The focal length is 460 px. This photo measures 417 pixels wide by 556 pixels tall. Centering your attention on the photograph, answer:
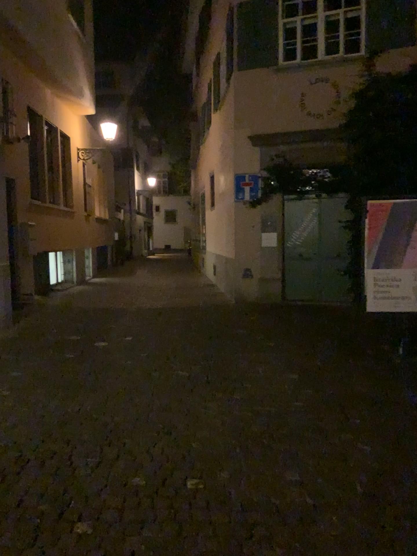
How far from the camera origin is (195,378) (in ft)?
15.9

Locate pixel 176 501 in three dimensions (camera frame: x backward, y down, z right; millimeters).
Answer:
(-2695, 1339, -184)

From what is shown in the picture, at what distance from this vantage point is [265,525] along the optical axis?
99.2 inches

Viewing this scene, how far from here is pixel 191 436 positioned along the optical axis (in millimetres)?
3525

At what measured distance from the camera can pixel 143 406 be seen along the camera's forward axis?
4070mm

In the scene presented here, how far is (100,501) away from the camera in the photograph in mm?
2662

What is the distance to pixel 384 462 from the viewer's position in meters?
3.23

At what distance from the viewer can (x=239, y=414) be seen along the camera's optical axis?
3945 millimetres

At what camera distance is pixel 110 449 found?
3273 millimetres

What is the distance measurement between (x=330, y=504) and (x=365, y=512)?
197 millimetres

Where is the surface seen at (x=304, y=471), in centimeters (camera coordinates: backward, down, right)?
(-312, 134, 65)

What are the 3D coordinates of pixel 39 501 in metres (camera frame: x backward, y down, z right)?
(-2.64, 1.31, -0.96)

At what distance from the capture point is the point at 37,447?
326cm

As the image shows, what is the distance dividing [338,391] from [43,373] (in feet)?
9.85
